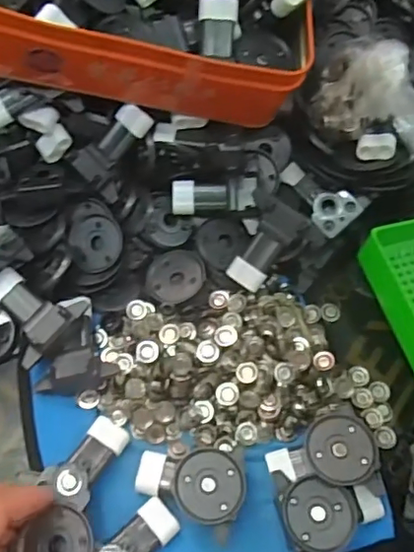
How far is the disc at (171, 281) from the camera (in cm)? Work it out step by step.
Opposite edges: (145, 277), (206, 277)
Real size ~ 4.5 cm
Apparent size = 206 - 145 = 61 px
Focal length ~ 550 px
Distance from the camera = focal length * real size / apparent size = 550 * 4.5 / 61 = 40.6 cm
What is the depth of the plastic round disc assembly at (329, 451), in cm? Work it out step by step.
Opposite edges: (264, 456), (379, 457)
Real size ~ 7.2 cm
Apparent size = sqrt((379 - 264)**2 + (457 - 456)**2) = 115 px
Distance from the camera = focal length * real size / apparent size = 550 * 7.2 / 115 = 34.4 cm
